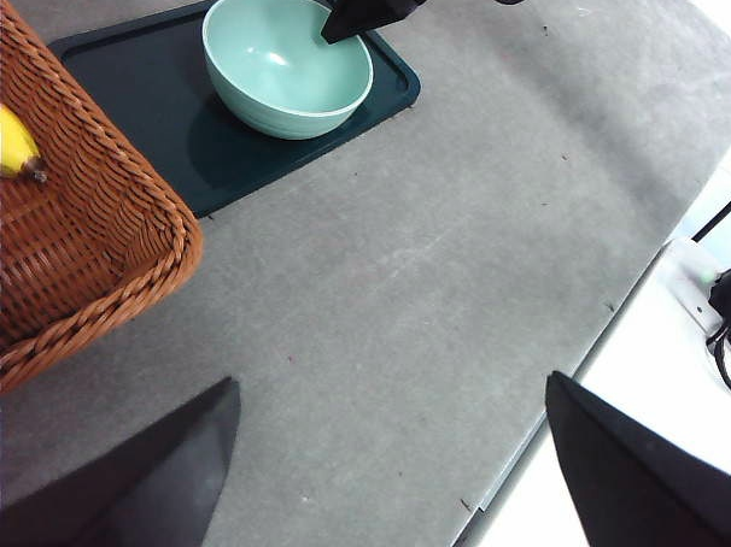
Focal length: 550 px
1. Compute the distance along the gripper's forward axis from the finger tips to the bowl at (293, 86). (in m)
0.361 m
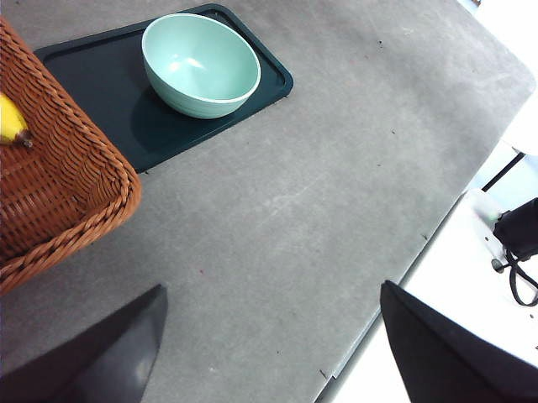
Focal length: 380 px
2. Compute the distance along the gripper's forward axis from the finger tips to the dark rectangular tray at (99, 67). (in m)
0.323 m
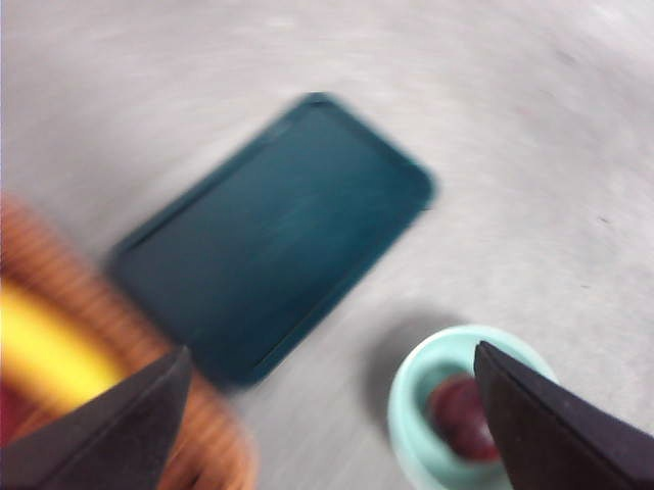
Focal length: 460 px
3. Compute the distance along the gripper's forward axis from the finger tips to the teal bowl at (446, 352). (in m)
0.218 m
